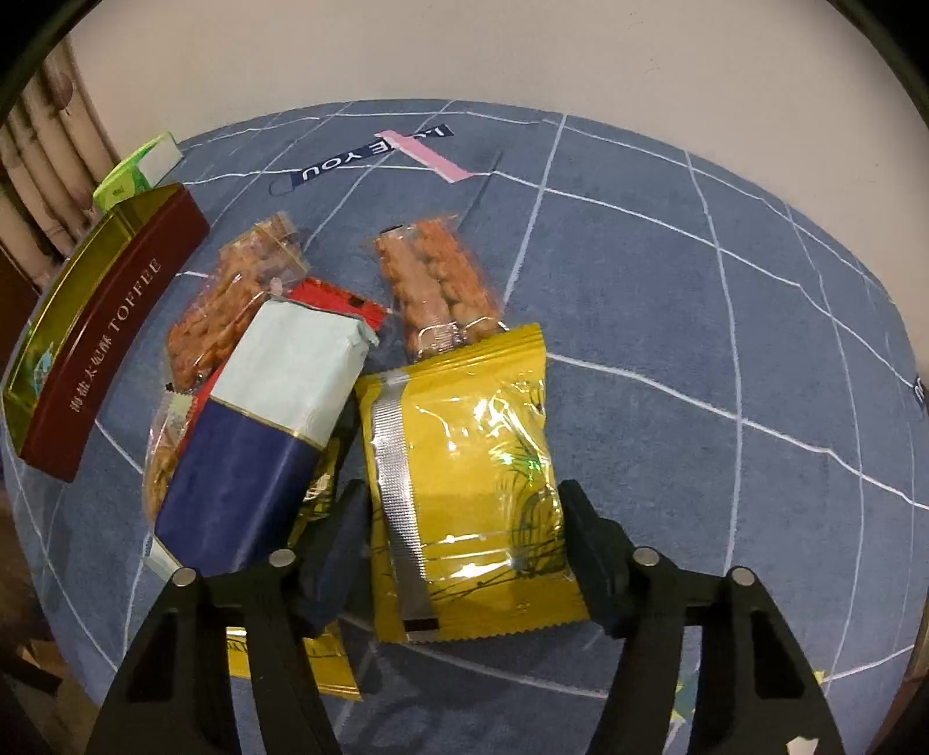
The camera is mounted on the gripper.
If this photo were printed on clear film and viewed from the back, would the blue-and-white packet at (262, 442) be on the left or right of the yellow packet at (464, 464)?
right
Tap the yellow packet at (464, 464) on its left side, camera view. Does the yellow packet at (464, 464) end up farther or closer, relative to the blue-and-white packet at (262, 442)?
farther
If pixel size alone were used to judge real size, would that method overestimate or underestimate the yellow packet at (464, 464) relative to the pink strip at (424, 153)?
overestimate
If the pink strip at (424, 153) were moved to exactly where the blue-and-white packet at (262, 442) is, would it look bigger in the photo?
yes
